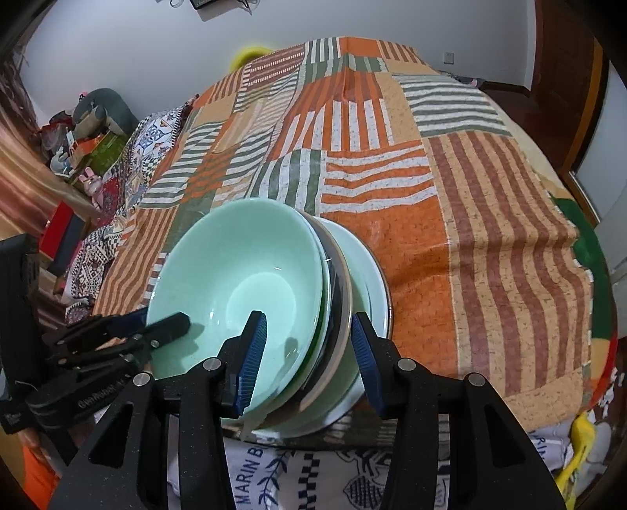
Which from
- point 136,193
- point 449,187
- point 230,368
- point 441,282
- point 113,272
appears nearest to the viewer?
point 230,368

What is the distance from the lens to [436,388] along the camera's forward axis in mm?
61

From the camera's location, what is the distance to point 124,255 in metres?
0.368

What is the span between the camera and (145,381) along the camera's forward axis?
0.062m

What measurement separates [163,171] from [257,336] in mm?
604

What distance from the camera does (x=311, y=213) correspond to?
236mm

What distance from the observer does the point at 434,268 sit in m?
0.167

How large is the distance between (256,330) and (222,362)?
0.079ft

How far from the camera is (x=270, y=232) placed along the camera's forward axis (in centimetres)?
16.3

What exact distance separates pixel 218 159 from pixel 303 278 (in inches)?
14.19

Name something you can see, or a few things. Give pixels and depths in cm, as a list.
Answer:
- pale green plate (372, 275): 16.3 cm
- patchwork striped quilt (470, 220): 15.7 cm
- mint green bowl (235, 283): 18.5 cm

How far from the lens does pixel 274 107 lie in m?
0.435

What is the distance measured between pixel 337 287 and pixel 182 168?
477mm

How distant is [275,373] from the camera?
13.6 centimetres

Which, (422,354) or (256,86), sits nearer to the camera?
(422,354)

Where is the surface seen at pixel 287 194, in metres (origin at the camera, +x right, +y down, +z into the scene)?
(-0.021, -0.073, 0.262)

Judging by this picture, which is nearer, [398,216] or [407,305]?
[407,305]

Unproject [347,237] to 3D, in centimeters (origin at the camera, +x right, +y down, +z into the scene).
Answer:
(3.1, -1.8, 18.5)
